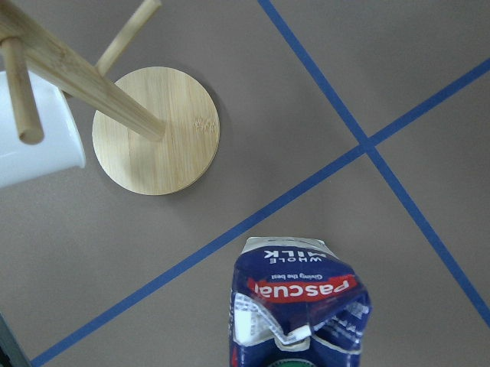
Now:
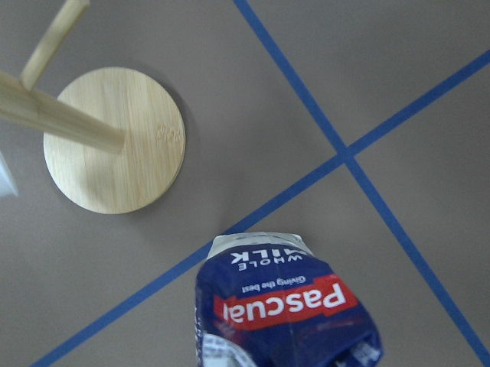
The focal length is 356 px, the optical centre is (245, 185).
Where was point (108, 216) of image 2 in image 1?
[148, 198]
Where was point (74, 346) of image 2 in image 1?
[114, 316]
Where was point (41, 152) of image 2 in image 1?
[90, 140]
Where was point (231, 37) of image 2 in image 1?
[263, 38]
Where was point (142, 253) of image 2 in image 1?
[178, 232]
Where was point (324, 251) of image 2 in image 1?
[345, 233]
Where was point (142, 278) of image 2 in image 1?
[178, 255]
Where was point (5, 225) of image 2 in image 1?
[55, 205]
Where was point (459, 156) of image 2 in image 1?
[473, 148]
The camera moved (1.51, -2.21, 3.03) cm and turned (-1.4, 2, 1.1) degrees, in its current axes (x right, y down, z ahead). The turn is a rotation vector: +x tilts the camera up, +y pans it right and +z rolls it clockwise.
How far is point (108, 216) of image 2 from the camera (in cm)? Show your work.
Match in image 1: (148, 198)
Lens distortion: small
Corrected for the turn = (148, 198) rotated by (1.4, -2, -1.1) degrees = (135, 191)
Parallax in x = 135 - 108 = 27 px
Pixels from centre = 135 - 245 = -110 px
Depth = (focal length · move right - pixels from centre · move ahead) / parallax = (356 · 1.51 - (-110) · 3.03) / 27 = (537.56 - (-333.3)) / 27 = 870.86 / 27 = 32.3 cm
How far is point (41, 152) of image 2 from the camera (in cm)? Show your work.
Match in image 1: (90, 140)
Lens distortion: small
Corrected for the turn = (90, 140) rotated by (1.4, -2, -1.1) degrees = (73, 134)
Parallax in x = 73 - 41 = 32 px
Pixels from centre = 73 - 245 = -172 px
Depth = (focal length · move right - pixels from centre · move ahead) / parallax = (356 · 1.51 - (-172) · 3.03) / 32 = (537.56 - (-521.16)) / 32 = 1058.72 / 32 = 33.1 cm
